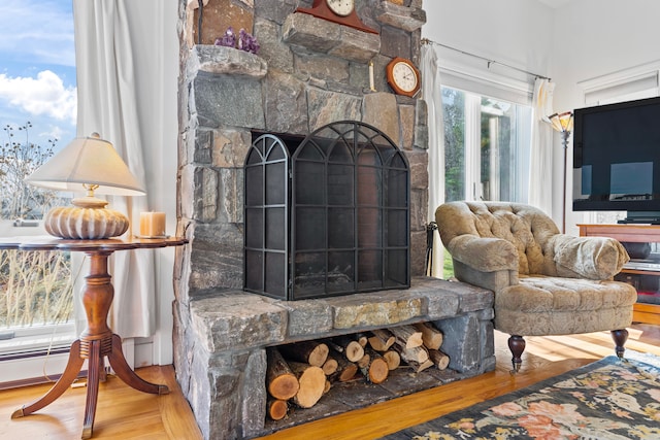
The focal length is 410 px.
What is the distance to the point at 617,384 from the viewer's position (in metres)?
1.95

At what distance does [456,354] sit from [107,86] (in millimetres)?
2209

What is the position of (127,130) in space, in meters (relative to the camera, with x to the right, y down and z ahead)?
(-1.03, -0.46, 2.06)

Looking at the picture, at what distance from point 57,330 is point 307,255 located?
1339 mm

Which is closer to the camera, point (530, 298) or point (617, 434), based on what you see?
point (617, 434)

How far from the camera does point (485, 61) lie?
11.5 ft

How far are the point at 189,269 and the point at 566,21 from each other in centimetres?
421

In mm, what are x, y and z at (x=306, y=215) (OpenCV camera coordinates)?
(-102, -18, 1795)

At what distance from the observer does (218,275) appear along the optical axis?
1.89 meters

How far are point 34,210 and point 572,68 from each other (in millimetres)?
4450

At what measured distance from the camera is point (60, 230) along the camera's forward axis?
5.14ft

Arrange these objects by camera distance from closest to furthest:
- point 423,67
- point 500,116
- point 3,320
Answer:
point 3,320 → point 423,67 → point 500,116

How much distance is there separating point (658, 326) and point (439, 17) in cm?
285

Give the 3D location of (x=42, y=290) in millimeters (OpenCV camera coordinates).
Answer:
(-1442, 352, 2041)

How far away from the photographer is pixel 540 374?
2.10 m

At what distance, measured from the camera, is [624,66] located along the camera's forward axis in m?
3.53

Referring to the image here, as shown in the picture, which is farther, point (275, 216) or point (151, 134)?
point (151, 134)

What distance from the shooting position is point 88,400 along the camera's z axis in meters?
1.55

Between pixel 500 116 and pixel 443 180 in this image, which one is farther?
pixel 500 116

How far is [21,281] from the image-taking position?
2.00m

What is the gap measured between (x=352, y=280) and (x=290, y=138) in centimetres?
80

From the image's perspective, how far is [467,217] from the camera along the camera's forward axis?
2465 millimetres

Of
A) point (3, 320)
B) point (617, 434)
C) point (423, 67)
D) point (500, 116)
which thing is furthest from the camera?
point (500, 116)
